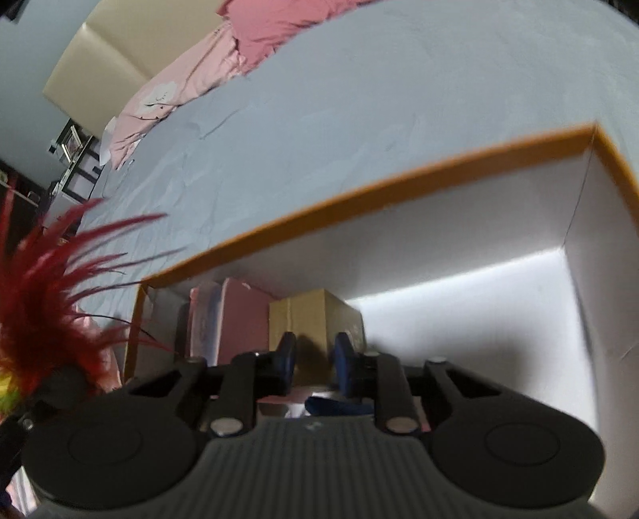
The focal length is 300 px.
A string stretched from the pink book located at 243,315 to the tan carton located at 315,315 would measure 4.3 cm.
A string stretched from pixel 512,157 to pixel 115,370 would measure 49.7 cm.
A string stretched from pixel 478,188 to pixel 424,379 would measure 8.6 cm.
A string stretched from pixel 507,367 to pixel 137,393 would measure 19.7 cm.
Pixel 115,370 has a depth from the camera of 35.2 cm.
